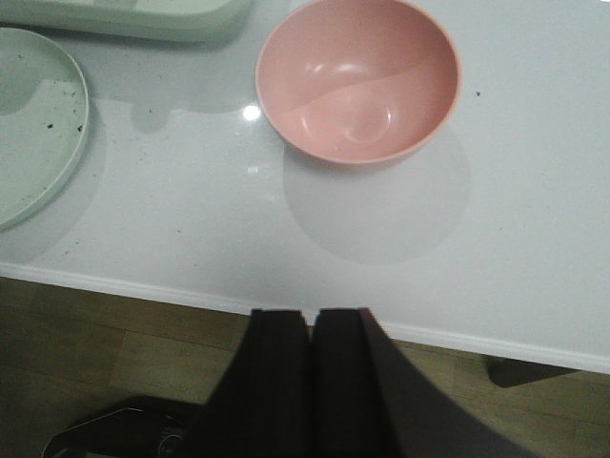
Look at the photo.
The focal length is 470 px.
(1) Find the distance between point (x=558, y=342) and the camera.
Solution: About 30.3 cm.
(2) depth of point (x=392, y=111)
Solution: About 35.2 cm.
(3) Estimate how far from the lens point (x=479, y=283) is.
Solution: About 31.8 cm.
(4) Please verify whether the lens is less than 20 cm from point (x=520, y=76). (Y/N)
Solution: N.
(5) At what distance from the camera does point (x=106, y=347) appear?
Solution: About 113.4 cm.
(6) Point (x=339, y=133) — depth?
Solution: About 34.8 cm.
